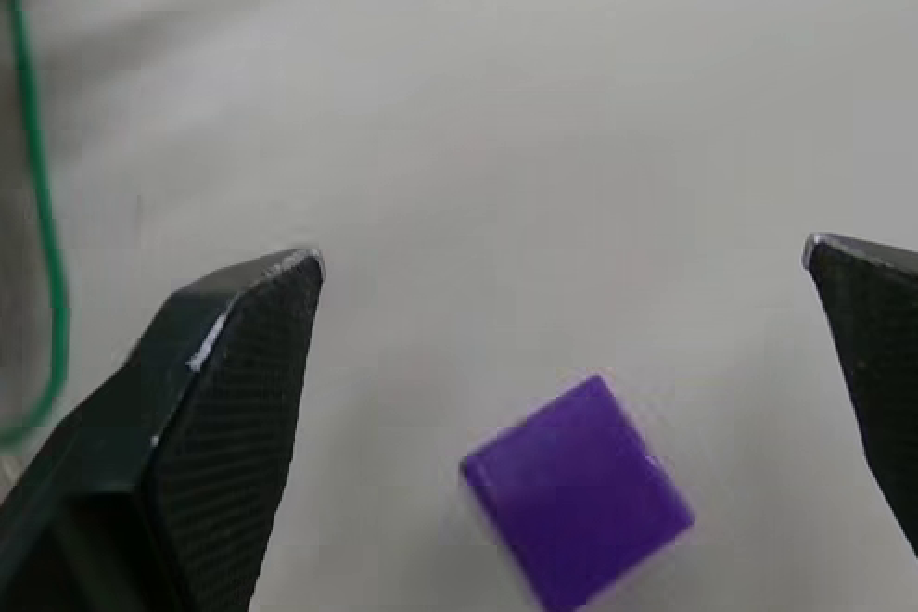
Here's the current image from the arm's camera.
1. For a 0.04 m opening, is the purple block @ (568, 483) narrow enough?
Yes.
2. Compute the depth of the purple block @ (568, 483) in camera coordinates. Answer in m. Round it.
0.10
